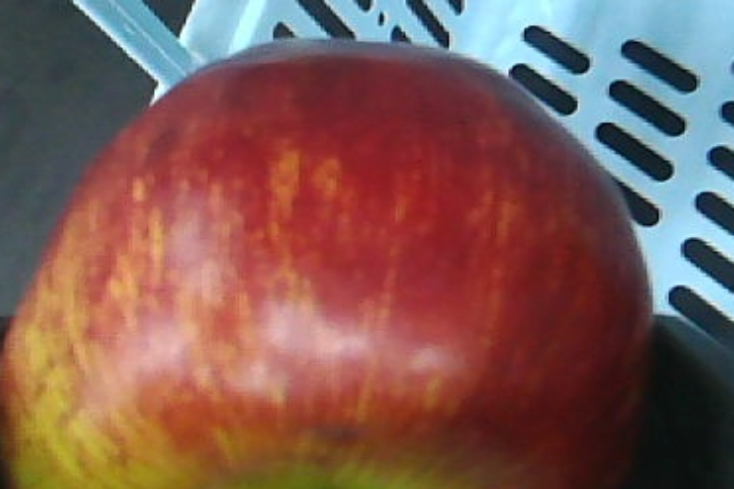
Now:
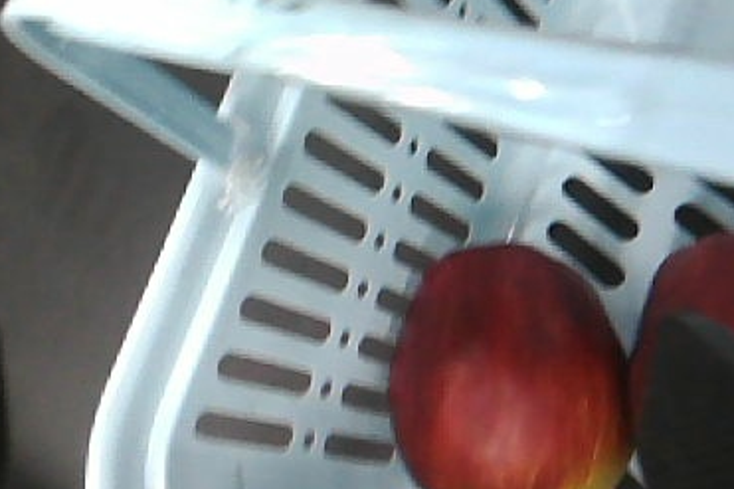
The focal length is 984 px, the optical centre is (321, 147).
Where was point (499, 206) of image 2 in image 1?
hidden
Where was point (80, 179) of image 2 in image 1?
[16, 158]
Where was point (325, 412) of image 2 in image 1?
hidden
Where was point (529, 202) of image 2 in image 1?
hidden
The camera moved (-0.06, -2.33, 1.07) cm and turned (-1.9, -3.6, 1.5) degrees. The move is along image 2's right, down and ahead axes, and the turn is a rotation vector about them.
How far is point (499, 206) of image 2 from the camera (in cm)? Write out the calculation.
In image 1: hidden, so can't triangulate
Depth ~ 35.8 cm
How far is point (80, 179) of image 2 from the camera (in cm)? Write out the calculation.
In image 1: (16, 158)
Lens distortion: small
Without the rotation = (16, 158) rotated by (1.9, 3.6, -1.5) degrees = (83, 132)
Parallax in y = 132 - 179 = -47 px
Pixels from centre = 132 - 147 = -15 px
Depth = (focal length * move down - pixels from centre * move ahead) / parallax = (984 * (-2.33) - (-15) * 1.07) / (-47) = (-2292.72 - (-16.05)) / (-47) = -2276.67 / (-47) = 48.4 cm
